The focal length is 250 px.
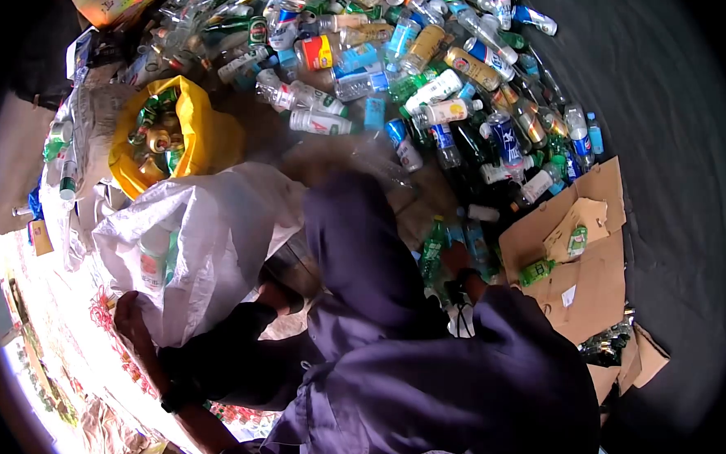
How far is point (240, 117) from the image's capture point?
68.2 cm

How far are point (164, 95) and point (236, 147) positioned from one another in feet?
1.012

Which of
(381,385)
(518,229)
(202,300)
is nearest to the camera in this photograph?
(381,385)

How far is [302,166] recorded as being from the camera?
72.7 centimetres

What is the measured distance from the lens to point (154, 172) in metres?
0.519

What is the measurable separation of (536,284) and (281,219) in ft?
2.938

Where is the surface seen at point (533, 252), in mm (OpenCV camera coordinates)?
(570, 87, 704)

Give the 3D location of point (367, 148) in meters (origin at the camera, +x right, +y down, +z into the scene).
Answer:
(0.014, -0.233, 0.724)

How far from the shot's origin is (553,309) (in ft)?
2.509

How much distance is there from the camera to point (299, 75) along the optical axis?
2.262 ft

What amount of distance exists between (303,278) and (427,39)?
0.801 metres

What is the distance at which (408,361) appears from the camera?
278mm

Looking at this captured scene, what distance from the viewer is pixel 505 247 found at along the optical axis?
693mm

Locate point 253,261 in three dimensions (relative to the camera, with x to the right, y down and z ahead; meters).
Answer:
(-0.235, 0.074, 0.505)

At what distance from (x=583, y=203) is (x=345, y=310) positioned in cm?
84.9

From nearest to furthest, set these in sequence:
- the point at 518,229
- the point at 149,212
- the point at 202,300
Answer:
the point at 149,212 < the point at 202,300 < the point at 518,229

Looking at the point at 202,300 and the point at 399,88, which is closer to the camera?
the point at 202,300

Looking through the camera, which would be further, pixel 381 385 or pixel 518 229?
pixel 518 229

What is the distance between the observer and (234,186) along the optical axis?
492 mm

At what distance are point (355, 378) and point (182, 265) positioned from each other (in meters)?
0.300

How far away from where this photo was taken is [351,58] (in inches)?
23.36

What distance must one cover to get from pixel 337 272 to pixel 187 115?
547 millimetres

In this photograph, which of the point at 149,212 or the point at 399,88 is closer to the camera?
the point at 149,212
